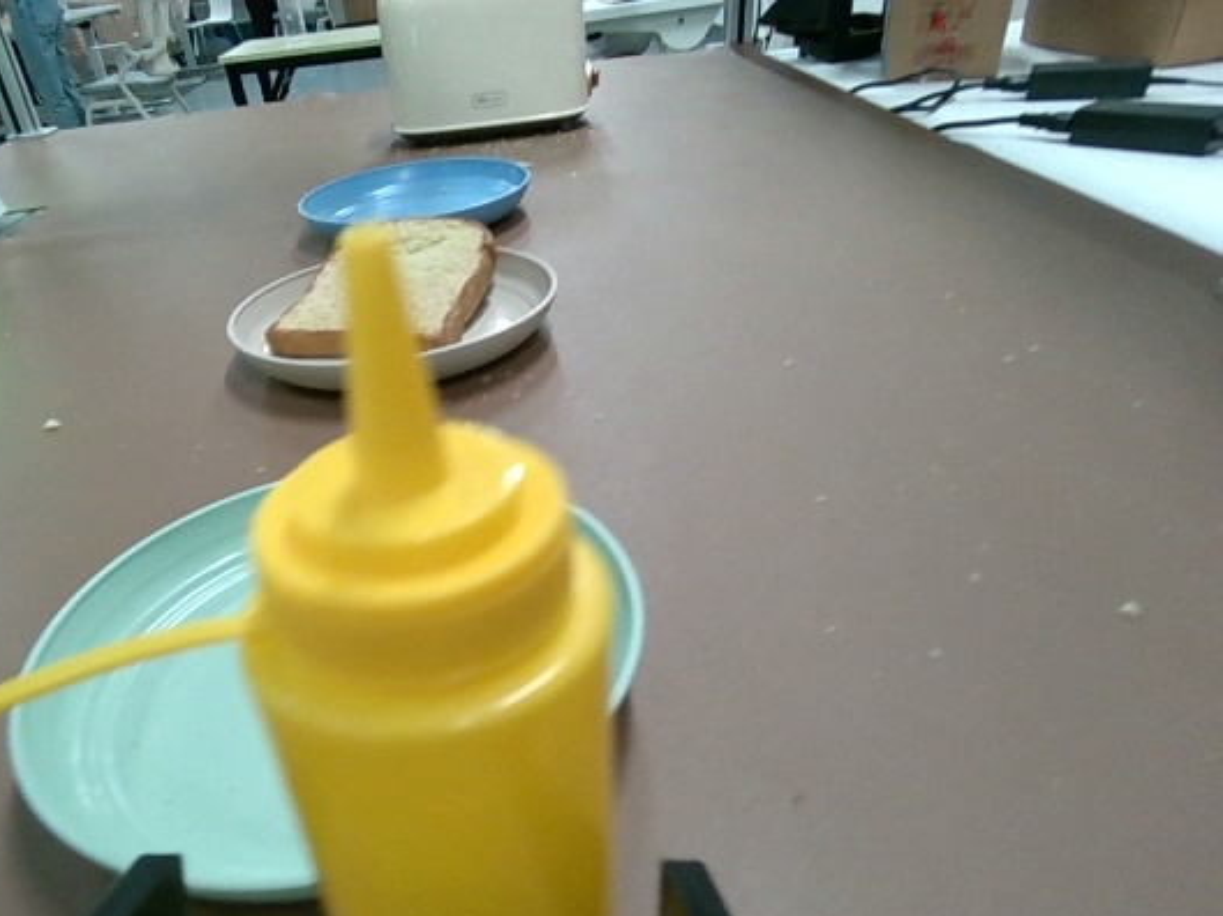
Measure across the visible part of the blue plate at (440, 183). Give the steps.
Physical size ≈ 19.5 cm
Edges: (298, 203), (524, 186)
Size in pixels = √((524 - 298)² + (203 - 186)²) = 227 px
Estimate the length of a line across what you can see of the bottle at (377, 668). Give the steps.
Physical size ≈ 4.2 cm
Edges: (248, 669), (606, 667)
Size in pixels = √((606 - 248)² + (669 - 667)²) = 358 px
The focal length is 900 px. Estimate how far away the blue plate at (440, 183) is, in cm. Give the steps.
Distance from the camera = focal length × physical size / size in pixels = 900 × 19.5 / 227 = 77.3 cm
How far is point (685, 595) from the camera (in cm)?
32.3
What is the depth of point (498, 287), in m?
0.58
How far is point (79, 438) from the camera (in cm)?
48.8
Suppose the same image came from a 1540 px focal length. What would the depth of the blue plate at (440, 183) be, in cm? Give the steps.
Distance from the camera = focal length × physical size / size in pixels = 1540 × 19.5 / 227 = 132.3 cm
